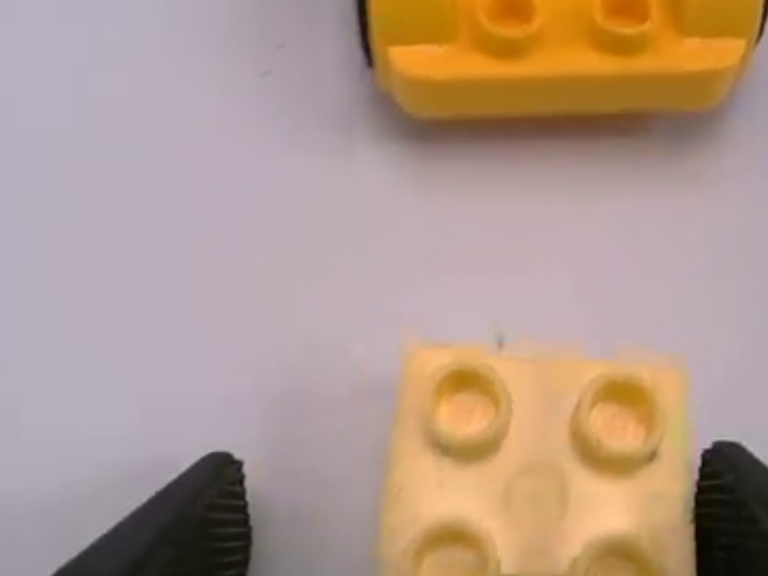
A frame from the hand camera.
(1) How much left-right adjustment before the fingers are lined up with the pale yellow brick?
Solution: Right by 0.6 cm
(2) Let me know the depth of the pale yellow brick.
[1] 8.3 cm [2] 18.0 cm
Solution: [1] 8.3 cm
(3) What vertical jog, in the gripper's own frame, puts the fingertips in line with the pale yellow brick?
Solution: Up by 0.9 cm
